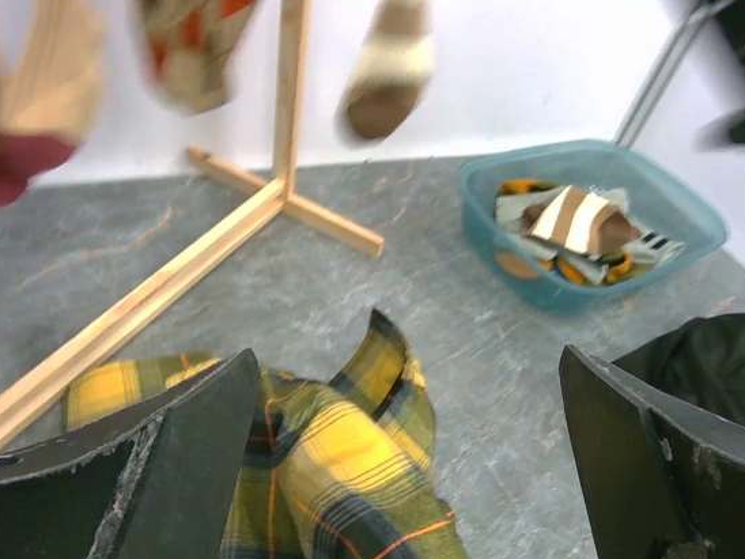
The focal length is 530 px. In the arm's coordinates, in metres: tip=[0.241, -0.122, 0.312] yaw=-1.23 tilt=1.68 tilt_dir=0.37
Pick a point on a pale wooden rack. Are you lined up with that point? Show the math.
Pale wooden rack: at (33, 395)
Spot straight below the gripper: (344, 558)
Gap right in the picture ~ -0.233 m
Gap up in the picture ~ 0.139 m
Picture right, in the arm's axes = (cos(yaw), sin(yaw)) = (cos(-1.23), sin(-1.23)) = (0.334, -0.942)
Picture up, in the arm's axes = (-sin(yaw), cos(yaw)) = (0.942, 0.334)
Move = gap right * picture right + gap up * picture up = -0.233 * (0.334, -0.942) + 0.139 * (0.942, 0.334) = (0.053, 0.266) m
New position = tip + move = (0.241, -0.122) + (0.053, 0.266) = (0.294, 0.144) m
Distance to move = sqrt(0.053**2 + 0.266**2) = 0.271 m
Lined up (within 0.02 m)? 0.271 >= 0.02, so no
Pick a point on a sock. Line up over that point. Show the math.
Sock: at (393, 72)
Spot straight below the gripper: (344, 558)
Gap right in the picture ~ -0.012 m, after correcting for the viewing angle (in raw pixels, the point is right of the landing spot)
Gap up in the picture ~ 0.171 m
Picture right, in the arm's axes = (cos(yaw), sin(yaw)) = (cos(-1.23), sin(-1.23)) = (0.334, -0.942)
Picture up, in the arm's axes = (-sin(yaw), cos(yaw)) = (0.942, 0.334)
Move = gap right * picture right + gap up * picture up = -0.012 * (0.334, -0.942) + 0.171 * (0.942, 0.334) = (0.157, 0.068) m
New position = tip + move = (0.241, -0.122) + (0.157, 0.068) = (0.398, -0.054) m
Distance to move = sqrt(0.157**2 + 0.068**2) = 0.171 m
Already lined up (within 0.02 m)? 0.171 >= 0.02, so no
